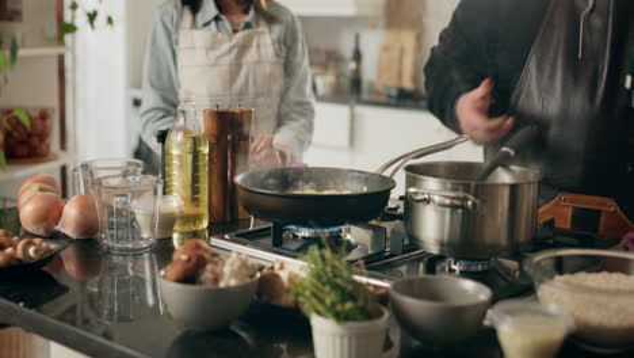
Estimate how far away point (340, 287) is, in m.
1.061
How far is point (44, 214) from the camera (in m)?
1.731
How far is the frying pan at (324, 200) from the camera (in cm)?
144.2
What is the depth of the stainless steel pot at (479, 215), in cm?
131.2
